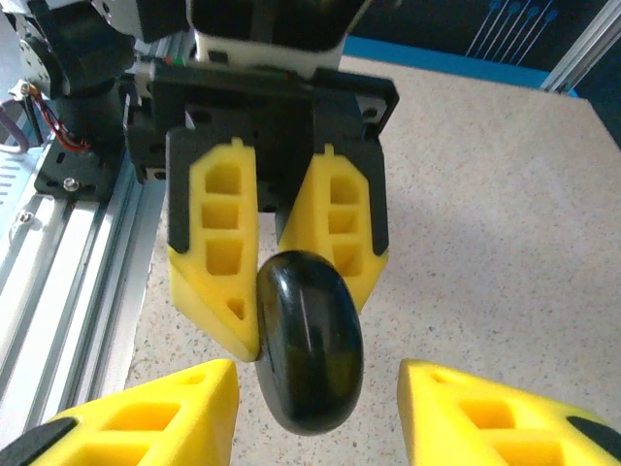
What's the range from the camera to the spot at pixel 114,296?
Somewhere near 34 centimeters.
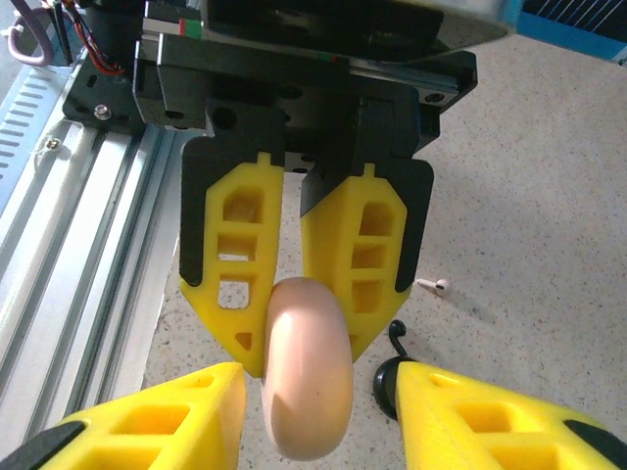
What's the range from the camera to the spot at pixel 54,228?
Somewhere near 30 centimeters.
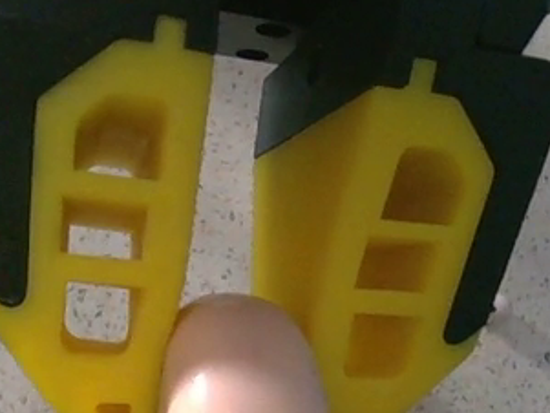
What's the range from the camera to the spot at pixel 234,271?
Somewhere near 32 centimeters.
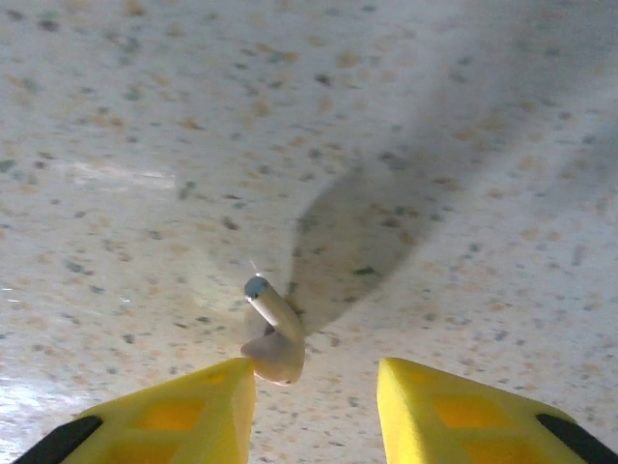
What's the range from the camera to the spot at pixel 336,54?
Somewhere near 7 centimeters.
